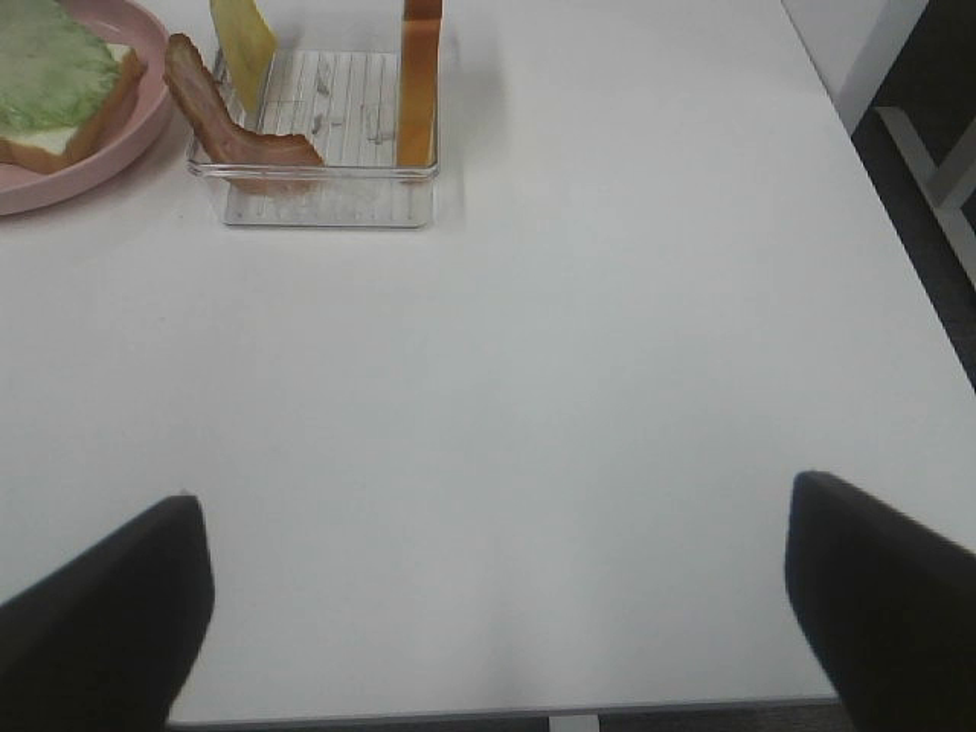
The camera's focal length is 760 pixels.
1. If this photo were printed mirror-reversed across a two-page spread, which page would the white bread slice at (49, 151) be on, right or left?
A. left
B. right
B. right
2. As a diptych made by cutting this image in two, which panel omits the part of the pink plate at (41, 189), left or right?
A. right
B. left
A. right
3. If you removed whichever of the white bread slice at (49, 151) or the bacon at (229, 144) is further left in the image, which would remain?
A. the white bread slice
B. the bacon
B. the bacon
